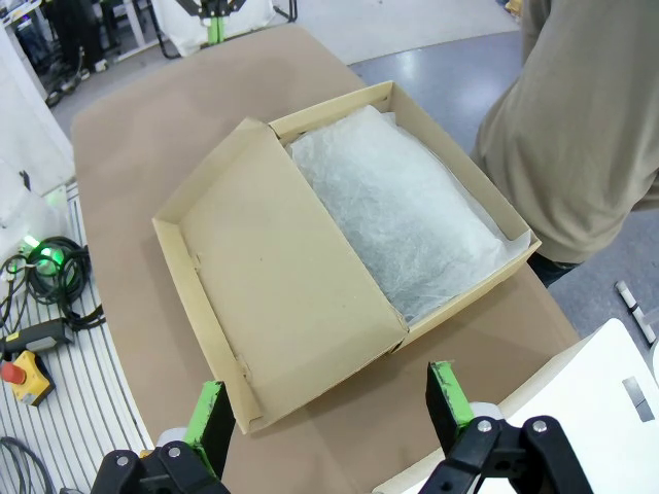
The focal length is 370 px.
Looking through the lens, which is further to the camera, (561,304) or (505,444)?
(561,304)

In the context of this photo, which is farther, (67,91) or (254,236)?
(67,91)

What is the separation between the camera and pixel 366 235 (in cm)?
45.3

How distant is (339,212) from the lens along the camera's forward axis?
47.6 centimetres

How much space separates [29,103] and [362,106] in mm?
1657

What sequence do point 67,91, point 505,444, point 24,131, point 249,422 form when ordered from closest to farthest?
point 505,444, point 249,422, point 24,131, point 67,91

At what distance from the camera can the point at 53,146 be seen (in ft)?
4.849

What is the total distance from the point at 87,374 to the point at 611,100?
0.949 meters

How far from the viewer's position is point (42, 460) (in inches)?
18.47

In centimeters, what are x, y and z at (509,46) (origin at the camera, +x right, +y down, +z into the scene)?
(149.0, -172.7, 252.7)

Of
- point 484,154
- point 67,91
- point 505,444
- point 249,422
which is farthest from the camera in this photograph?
point 67,91

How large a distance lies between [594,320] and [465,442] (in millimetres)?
1688

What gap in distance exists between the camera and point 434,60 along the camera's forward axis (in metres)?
2.317

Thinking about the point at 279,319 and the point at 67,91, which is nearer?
the point at 279,319

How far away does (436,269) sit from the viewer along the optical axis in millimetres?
392

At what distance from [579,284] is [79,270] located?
1.792 metres

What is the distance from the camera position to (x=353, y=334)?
37.8 cm

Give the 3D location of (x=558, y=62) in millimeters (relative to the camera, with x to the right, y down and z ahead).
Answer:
(331, -279, 420)

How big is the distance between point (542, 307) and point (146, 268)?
0.597 metres

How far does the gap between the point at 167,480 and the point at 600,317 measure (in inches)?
69.82

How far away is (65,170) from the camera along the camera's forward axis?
5.359 ft

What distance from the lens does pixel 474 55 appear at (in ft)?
7.879

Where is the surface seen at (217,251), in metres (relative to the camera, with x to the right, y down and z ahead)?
(-0.152, -0.003, 0.491)
